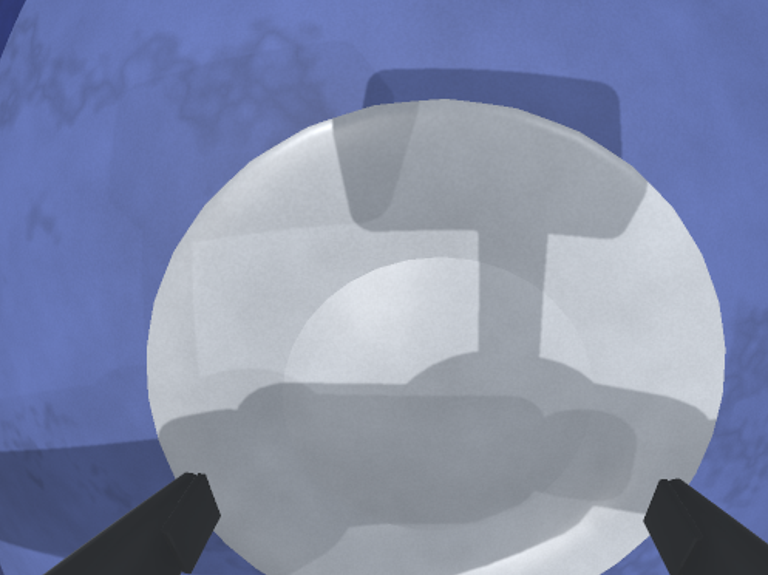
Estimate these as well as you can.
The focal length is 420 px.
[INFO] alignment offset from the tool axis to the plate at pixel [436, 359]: right: 1 millimeter; up: 21 millimeters
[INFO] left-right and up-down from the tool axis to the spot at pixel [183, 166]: left: 67 millimeters; up: 76 millimeters
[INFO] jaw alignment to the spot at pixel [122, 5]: left: 92 millimeters; up: 133 millimeters
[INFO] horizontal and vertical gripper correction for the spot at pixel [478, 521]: right: 15 millimeters; down: 38 millimeters
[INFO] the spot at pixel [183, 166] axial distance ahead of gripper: 37 millimeters
